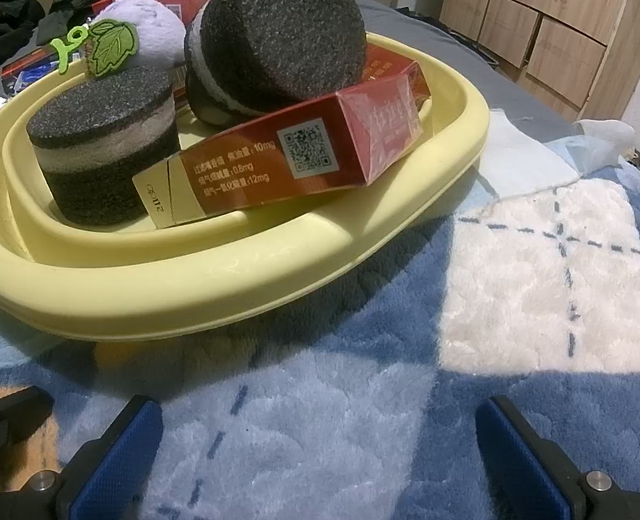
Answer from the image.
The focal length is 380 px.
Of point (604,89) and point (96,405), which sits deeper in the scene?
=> point (604,89)
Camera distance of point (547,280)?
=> ~0.123 m
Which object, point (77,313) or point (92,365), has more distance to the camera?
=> point (92,365)
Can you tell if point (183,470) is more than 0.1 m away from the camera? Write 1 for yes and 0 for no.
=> 0
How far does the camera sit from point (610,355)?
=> ~0.102 m
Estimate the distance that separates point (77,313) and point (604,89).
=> ~1.745 m
